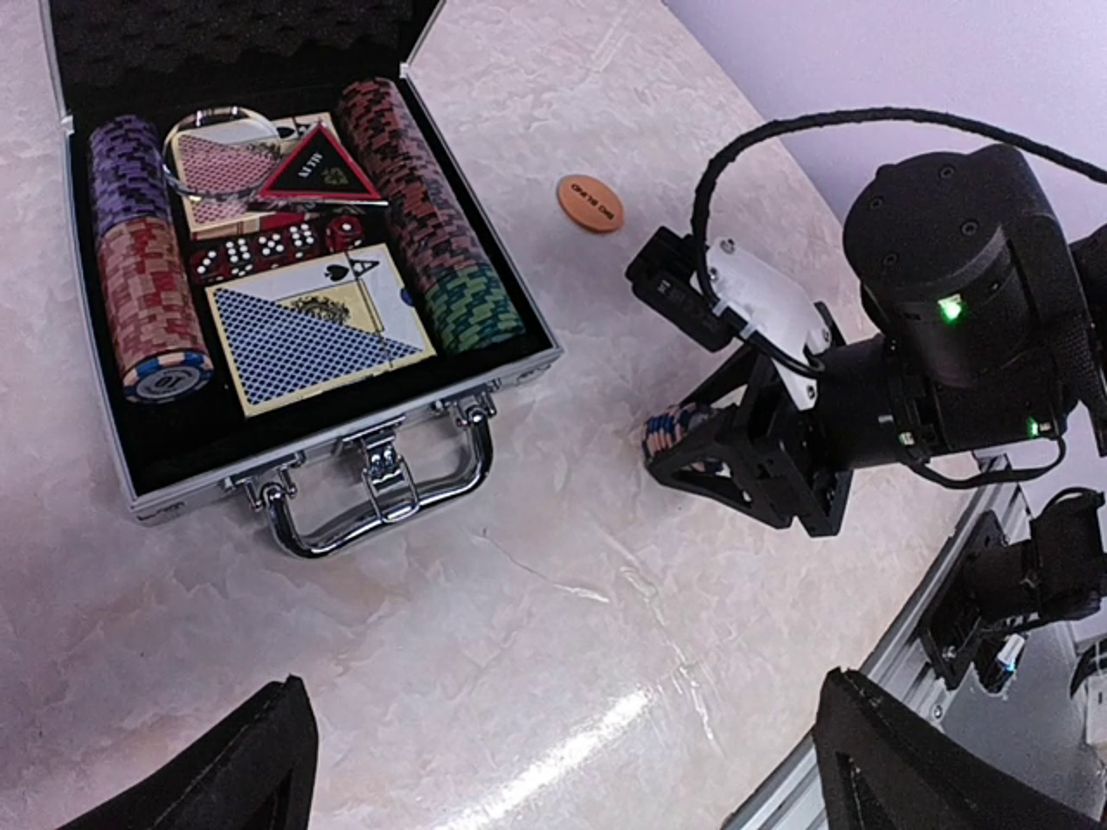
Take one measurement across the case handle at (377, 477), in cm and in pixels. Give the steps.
Actual size ≈ 4.0 cm
Edge pixels: (361, 434), (395, 523)
Size in the image = √((395 - 361)² + (523 - 434)²) = 95 px
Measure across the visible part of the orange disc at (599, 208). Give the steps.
Actual size ≈ 4.9 cm
Edge pixels: (559, 185), (622, 222)
Size in the image = √((622 - 559)² + (222 - 185)²) = 73 px
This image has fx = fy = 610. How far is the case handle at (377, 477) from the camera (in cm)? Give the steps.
Depth = focal length · actual size / size in the image = 610 · 4.0 / 95 = 25.7 cm
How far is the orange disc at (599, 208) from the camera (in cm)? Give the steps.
Depth = focal length · actual size / size in the image = 610 · 4.9 / 73 = 40.9 cm
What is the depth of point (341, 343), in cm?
25.2
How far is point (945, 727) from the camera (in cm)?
35.8
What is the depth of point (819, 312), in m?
0.261
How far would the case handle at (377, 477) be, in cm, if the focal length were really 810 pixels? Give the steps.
Depth = focal length · actual size / size in the image = 810 · 4.0 / 95 = 34.1 cm
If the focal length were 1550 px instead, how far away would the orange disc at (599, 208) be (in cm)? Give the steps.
Depth = focal length · actual size / size in the image = 1550 · 4.9 / 73 = 104.0 cm
